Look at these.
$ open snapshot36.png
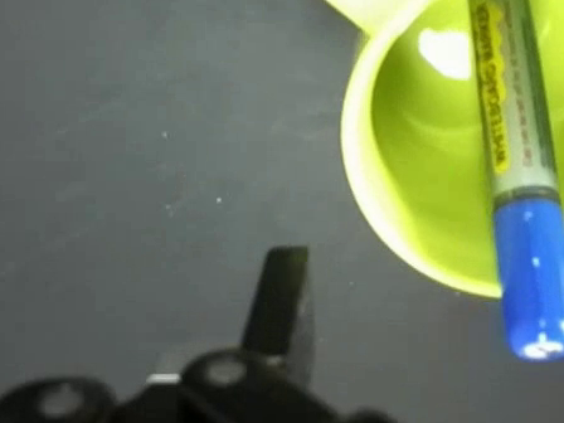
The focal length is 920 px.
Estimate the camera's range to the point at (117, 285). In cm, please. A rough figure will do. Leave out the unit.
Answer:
36
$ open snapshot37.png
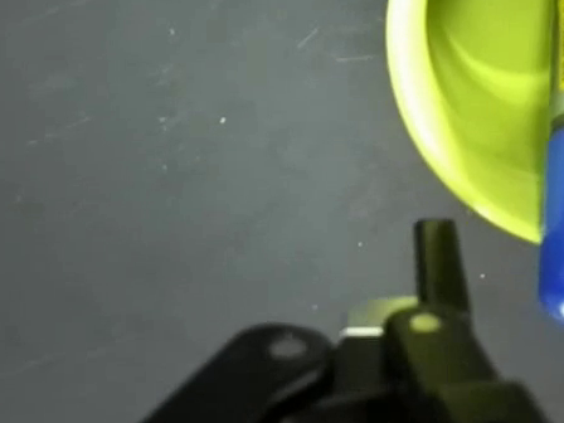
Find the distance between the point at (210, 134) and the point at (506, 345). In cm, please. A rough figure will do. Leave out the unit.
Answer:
12
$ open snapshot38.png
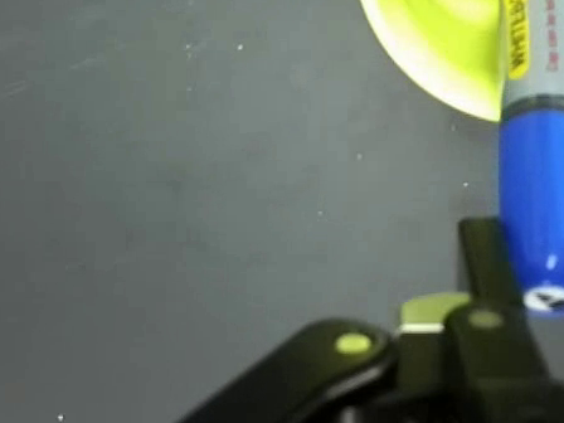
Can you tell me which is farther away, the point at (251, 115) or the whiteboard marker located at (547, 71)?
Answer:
point at (251, 115)
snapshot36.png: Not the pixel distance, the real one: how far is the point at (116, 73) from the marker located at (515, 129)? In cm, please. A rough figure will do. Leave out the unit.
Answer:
15
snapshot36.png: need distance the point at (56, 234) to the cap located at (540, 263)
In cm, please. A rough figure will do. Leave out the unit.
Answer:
20
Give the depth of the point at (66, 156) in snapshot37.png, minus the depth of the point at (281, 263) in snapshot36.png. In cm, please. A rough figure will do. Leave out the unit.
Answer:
16
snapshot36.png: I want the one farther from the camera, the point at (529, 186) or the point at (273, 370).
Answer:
point at (529, 186)
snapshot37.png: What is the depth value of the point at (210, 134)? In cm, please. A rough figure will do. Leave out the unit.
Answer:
29
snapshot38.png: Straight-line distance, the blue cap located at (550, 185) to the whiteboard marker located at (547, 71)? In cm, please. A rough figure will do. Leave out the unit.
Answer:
3
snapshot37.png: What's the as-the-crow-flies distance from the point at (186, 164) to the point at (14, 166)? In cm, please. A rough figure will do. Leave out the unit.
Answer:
6
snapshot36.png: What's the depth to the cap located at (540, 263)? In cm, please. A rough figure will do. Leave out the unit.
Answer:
22
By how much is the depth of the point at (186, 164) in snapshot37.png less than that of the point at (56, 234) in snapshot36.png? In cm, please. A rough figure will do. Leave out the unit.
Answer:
6
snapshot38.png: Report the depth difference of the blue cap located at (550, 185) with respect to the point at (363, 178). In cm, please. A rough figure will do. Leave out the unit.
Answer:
-17
